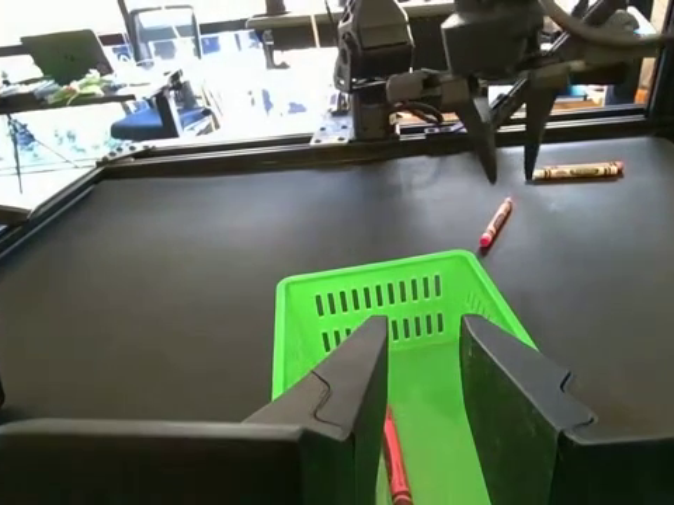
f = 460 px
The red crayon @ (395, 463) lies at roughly 21.0cm from the camera.
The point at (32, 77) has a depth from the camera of 196.7cm.
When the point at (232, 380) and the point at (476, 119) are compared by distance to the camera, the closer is the point at (232, 380).
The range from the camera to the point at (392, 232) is 41.3cm.
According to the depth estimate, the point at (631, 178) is 44.6cm from the camera.
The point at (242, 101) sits 291.8cm from the camera.
